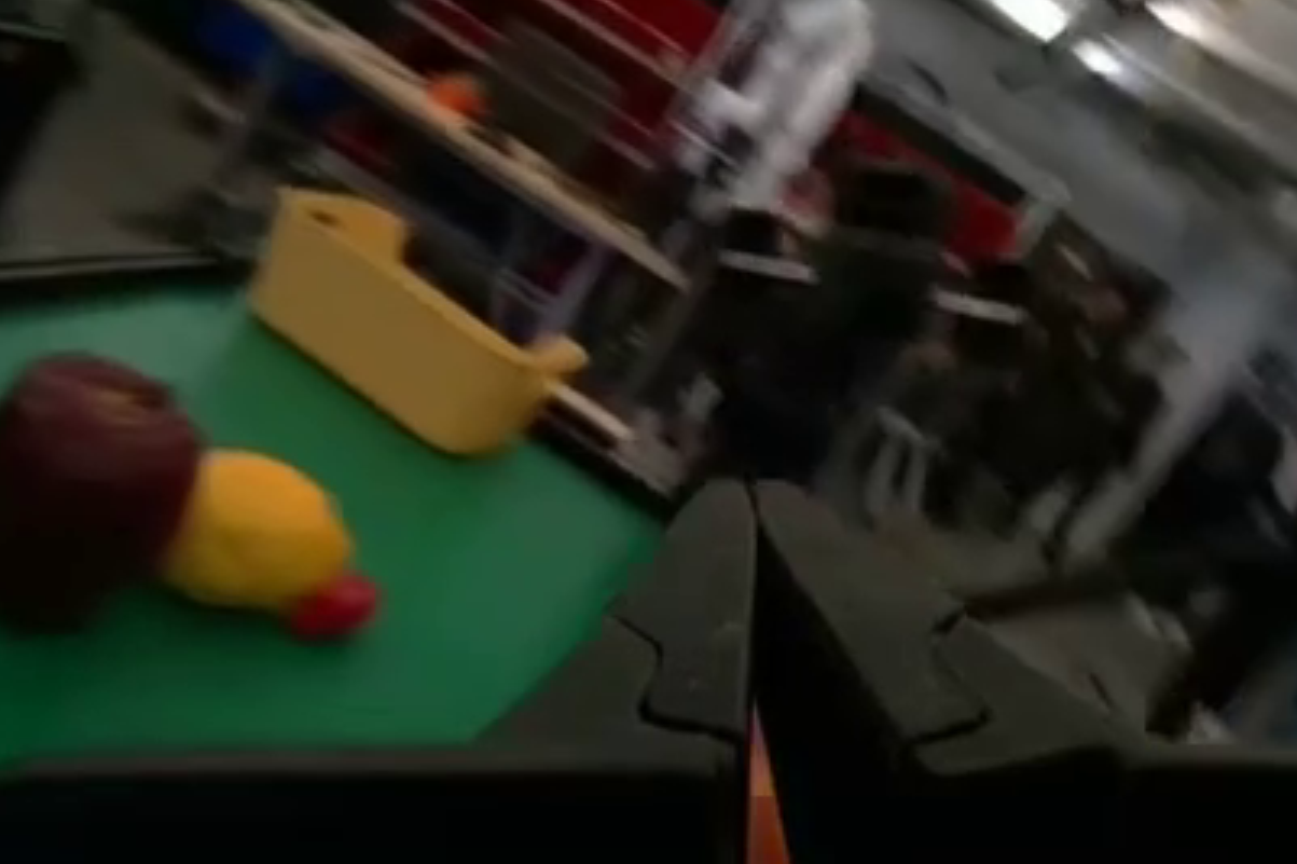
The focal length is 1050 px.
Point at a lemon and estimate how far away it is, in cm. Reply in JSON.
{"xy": [250, 542], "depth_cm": 38.0}
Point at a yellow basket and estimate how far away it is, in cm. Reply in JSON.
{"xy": [412, 328], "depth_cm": 63.4}
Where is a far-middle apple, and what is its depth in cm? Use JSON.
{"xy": [72, 490], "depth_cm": 31.2}
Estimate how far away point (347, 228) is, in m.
0.736
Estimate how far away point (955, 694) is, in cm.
6.3
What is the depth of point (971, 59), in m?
4.466
